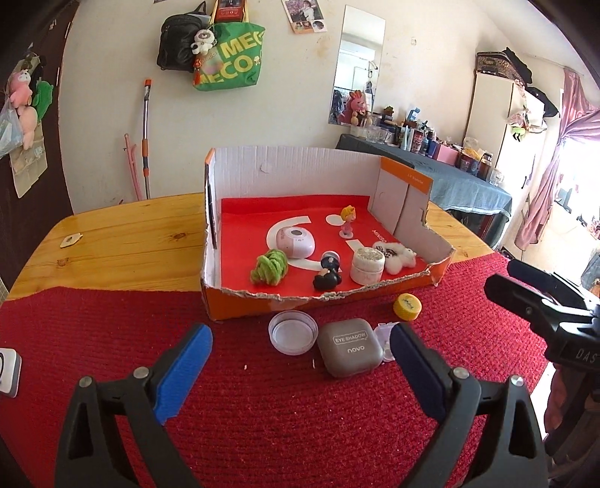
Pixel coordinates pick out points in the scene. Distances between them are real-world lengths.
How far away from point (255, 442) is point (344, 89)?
1.51m

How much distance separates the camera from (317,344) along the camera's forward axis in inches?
7.03

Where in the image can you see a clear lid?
[293,333]

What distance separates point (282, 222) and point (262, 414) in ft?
0.87

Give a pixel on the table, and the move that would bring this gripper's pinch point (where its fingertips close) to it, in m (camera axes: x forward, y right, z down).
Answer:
(123, 240), offset (0.146, -0.272, -0.066)

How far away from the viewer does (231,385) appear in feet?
0.48

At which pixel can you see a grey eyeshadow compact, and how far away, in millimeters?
[349,347], 167 millimeters

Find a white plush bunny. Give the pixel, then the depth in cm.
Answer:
[397, 257], 26.3 cm

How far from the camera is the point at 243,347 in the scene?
0.18 meters

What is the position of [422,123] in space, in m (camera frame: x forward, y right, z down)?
(1.161, 0.801, -0.900)

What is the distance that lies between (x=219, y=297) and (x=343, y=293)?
0.322 ft

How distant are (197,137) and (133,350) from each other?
4.025 feet

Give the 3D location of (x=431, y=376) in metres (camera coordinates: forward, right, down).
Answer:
(0.066, 0.048, 0.042)

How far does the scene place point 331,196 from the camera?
0.37 m

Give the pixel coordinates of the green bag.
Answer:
(228, 56)

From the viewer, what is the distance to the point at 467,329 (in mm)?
207

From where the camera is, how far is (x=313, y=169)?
343 millimetres

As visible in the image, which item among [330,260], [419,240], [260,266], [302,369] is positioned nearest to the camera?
[302,369]

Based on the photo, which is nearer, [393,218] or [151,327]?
[151,327]

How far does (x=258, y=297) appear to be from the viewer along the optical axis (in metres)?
0.17

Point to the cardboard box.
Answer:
[437, 268]

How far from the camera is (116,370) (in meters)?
0.13

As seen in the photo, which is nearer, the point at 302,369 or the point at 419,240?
the point at 302,369
